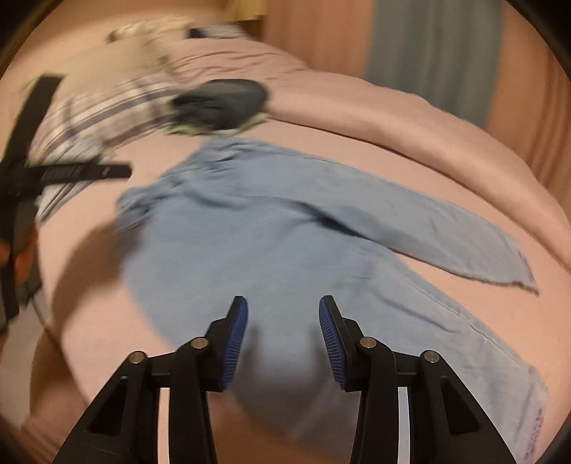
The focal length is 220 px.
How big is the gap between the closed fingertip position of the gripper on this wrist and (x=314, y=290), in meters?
0.071

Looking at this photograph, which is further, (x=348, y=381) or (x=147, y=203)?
(x=147, y=203)

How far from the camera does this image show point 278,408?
0.411 ft

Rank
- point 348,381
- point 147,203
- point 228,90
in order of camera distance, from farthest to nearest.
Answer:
point 228,90, point 147,203, point 348,381

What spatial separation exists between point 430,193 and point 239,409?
1.421 ft

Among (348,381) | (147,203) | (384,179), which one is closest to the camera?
(348,381)

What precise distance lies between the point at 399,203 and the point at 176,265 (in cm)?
31.4

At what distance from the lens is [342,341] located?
0.262 feet

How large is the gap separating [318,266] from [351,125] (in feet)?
1.382

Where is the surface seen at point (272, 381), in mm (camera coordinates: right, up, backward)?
(-9, -102, -140)

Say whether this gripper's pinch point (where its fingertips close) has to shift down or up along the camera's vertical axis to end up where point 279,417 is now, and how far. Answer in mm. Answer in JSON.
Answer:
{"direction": "down", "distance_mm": 86}

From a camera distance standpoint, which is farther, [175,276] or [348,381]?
[175,276]

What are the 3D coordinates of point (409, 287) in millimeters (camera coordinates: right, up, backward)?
(129, -46, -198)

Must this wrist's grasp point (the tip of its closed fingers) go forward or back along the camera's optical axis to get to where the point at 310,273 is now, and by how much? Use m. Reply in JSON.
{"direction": "forward", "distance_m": 0.078}

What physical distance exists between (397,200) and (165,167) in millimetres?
417

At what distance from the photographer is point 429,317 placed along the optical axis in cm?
17.4

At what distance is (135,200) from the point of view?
0.812ft

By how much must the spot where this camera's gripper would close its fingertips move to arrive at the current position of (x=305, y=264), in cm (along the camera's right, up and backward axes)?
(1.9, 1.6, -8.4)

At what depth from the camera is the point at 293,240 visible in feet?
0.760

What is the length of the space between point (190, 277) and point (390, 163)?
435 millimetres

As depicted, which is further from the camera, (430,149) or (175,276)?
(430,149)

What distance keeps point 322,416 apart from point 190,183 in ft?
1.048

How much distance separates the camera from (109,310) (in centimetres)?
16.1

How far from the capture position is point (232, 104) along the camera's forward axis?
0.430m

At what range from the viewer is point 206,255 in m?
0.217

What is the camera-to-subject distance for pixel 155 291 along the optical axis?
0.601 feet

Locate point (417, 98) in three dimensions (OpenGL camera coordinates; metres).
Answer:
(0.629, 0.685, -0.737)
